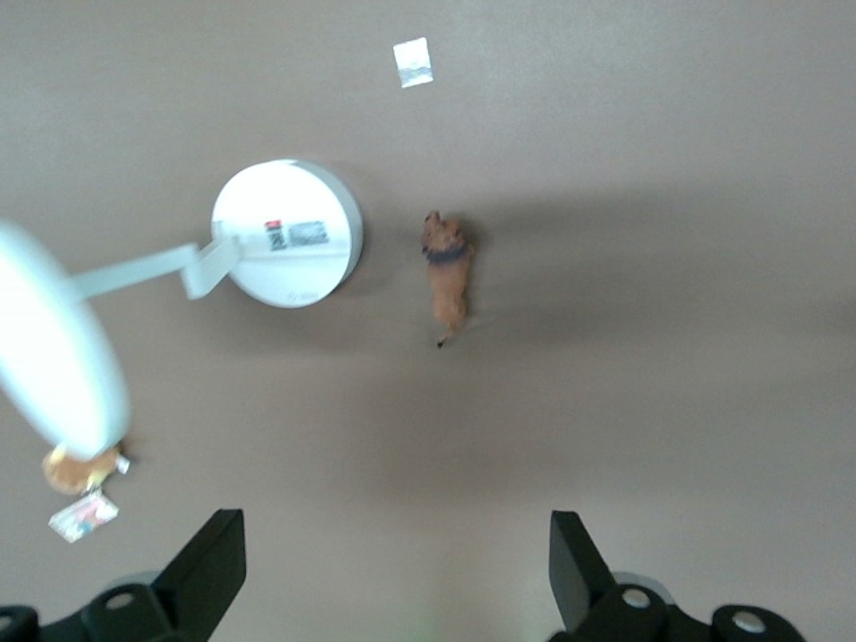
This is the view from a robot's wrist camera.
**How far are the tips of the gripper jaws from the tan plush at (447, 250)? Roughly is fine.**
9 inches.

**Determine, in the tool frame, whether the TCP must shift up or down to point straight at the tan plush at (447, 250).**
Up.

